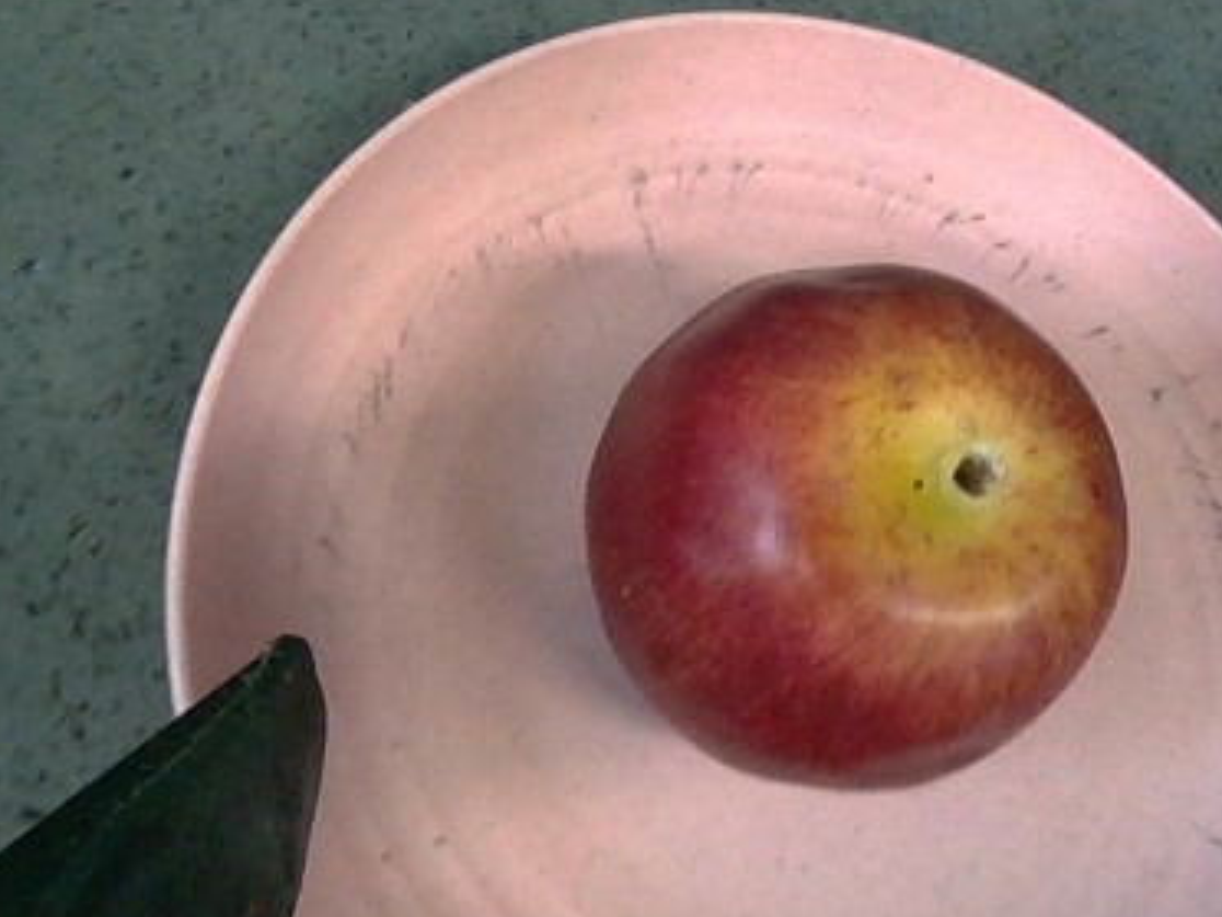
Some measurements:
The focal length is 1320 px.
Tell me the width of the apple in the real world.
A: 7.7 centimetres B: 14.1 centimetres
=> A
